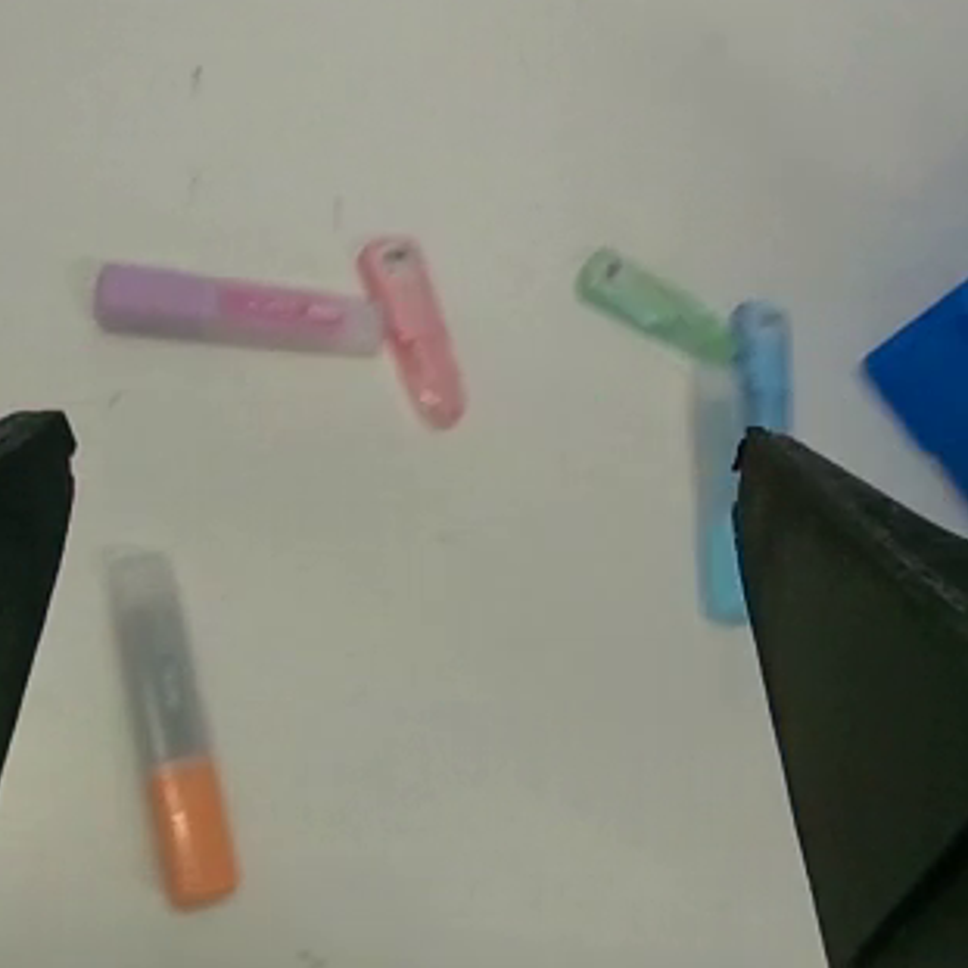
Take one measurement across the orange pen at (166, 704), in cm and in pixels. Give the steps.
Real size ≈ 12.0 cm
Edges: (136, 552), (207, 903)
Apparent size = √((207 - 136)² + (903 - 552)²) = 358 px
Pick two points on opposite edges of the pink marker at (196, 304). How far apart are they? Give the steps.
Real size ≈ 11.8 cm
Edges: (94, 294), (382, 324)
Apparent size = √((382 - 94)² + (324 - 294)²) = 290 px
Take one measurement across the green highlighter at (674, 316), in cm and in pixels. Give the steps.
Real size ≈ 8.3 cm
Edges: (582, 268), (731, 346)
Apparent size = √((731 - 582)² + (346 - 268)²) = 168 px
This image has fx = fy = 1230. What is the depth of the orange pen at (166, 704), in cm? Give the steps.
Depth = focal length · real size / apparent size = 1230 · 12.0 / 358 = 41.2 cm
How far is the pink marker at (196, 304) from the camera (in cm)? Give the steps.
Depth = focal length · real size / apparent size = 1230 · 11.8 / 290 = 50.0 cm
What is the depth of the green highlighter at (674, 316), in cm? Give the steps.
Depth = focal length · real size / apparent size = 1230 · 8.3 / 168 = 60.8 cm
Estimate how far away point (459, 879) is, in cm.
44.2
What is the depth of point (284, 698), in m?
0.447
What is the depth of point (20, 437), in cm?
13.6
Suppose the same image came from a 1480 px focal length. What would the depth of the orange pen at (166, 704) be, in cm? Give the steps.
Depth = focal length · real size / apparent size = 1480 · 12.0 / 358 = 49.6 cm
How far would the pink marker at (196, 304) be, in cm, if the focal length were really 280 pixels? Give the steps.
Depth = focal length · real size / apparent size = 280 · 11.8 / 290 = 11.4 cm
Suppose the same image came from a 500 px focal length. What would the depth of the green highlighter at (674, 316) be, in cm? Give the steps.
Depth = focal length · real size / apparent size = 500 · 8.3 / 168 = 24.7 cm
